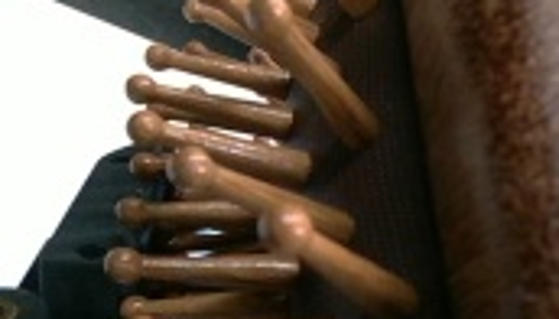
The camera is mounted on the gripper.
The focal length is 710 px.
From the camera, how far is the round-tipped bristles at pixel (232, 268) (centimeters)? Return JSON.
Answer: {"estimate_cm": 8.5}
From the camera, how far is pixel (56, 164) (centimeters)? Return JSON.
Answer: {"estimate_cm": 29.9}
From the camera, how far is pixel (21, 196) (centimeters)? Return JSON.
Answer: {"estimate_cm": 28.0}
